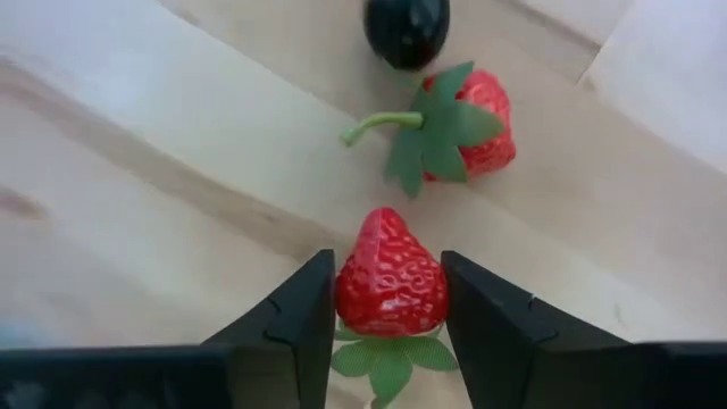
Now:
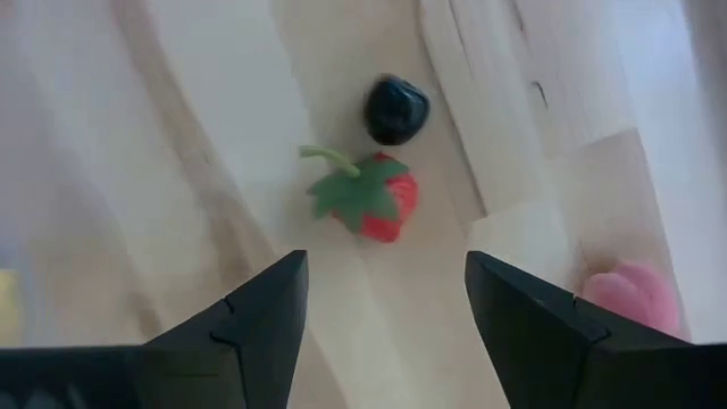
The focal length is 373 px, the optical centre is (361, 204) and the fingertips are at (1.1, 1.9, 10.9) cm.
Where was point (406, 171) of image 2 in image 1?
[471, 68]
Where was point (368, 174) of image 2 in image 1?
[432, 108]
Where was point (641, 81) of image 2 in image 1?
out of view
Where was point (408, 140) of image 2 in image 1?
[445, 37]
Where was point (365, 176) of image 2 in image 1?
[430, 113]
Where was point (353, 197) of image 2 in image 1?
[434, 144]
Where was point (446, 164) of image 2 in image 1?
[508, 30]
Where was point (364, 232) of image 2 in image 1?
[473, 170]
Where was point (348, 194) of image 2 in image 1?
[427, 146]
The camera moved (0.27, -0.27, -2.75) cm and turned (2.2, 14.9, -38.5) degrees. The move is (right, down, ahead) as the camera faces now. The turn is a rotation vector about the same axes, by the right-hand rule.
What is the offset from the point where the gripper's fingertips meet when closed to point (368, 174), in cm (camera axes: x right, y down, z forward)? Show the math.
Match in image 1: (432, 108)
Lens distortion: small
Corrected for the turn = (432, 108) rotated by (-2.2, -14.9, 38.5) degrees = (379, 157)
Parallax in y = 157 − 174 = -17 px
Pixels from centre = 157 − 204 = -47 px
Depth = (focal length × move down − pixels from centre × move ahead) / parallax = (373 × (-0.27) − (-47) × (-2.75)) / (-17) = (-100.71 − 129.25) / (-17) = -229.96 / (-17) = 13.5 cm
Right of the camera = (x − centre x) × depth / focal length = (368 − 361) × 13.5 / 373 = 0.3 cm
Down from the camera = (y − centre y) × depth / focal length = (174 − 204) × 13.5 / 373 = -1.1 cm
Offset = (right, down, depth) − fingertips = (0.3, -1.1, 13.5) − (1.1, 1.9, 10.9) = (-0.8, -3.0, 2.6) cm
Between the fingers? no
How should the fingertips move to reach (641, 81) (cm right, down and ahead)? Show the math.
Match in image 1: out of view, so can't triangulate
Depth ≈ 15.9 cm
Right of the camera ≈ 12.1 cm
Down from the camera ≈ -5.4 cm
Offset = (right, down, depth) − fingertips = (12.1, -5.4, 15.9) − (1.1, 1.9, 10.9) = (11.0, -7.3, 5.0) cm
Between the fingers? no
